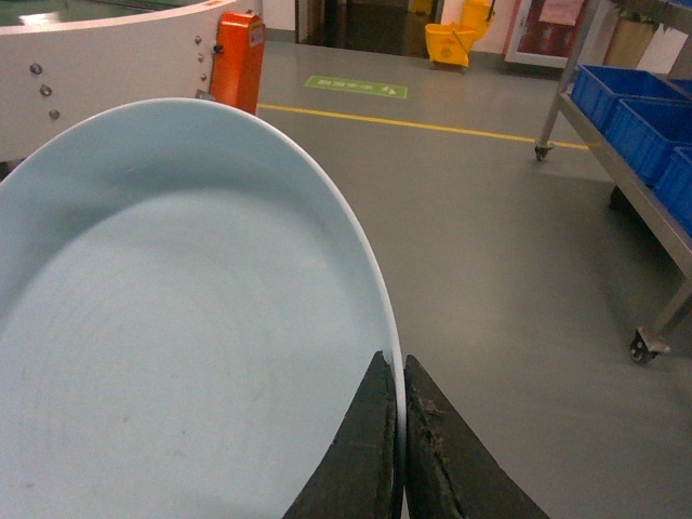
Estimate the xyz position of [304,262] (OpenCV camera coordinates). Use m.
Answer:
(-0.013, -0.002, 0.120)

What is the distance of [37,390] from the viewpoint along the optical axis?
0.450 ft

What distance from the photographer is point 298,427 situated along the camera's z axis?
0.109 meters

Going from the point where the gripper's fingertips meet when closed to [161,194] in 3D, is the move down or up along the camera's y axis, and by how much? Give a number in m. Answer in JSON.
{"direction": "up", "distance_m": 0.048}

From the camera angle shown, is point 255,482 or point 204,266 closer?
point 255,482

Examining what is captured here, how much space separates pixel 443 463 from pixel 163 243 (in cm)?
11.2

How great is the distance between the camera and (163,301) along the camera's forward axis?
13.6 centimetres

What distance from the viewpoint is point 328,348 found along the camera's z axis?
0.368 ft

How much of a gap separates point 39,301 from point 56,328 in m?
0.012

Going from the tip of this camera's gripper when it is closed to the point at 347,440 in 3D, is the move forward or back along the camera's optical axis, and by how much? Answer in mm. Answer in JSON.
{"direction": "back", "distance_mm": 30}

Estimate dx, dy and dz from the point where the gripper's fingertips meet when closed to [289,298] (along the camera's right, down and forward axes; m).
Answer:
(-0.026, -0.015, 0.020)

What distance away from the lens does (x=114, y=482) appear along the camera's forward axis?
0.124m

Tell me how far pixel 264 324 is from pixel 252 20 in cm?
126.3

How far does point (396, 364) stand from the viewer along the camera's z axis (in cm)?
8.9

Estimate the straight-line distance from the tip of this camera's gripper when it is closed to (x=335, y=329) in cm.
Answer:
1.9

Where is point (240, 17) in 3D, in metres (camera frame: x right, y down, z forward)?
(-0.298, -0.677, 1.159)

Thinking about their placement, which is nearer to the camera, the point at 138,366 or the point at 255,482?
the point at 255,482

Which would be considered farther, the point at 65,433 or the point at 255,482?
the point at 65,433

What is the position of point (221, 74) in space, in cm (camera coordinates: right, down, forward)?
(-35.5, -53.2, 117.5)

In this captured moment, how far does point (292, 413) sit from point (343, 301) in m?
0.032

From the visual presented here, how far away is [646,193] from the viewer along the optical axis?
149.2cm

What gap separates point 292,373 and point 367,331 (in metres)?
0.026

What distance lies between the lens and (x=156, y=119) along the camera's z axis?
0.416 ft

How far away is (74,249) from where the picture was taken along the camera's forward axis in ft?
0.475
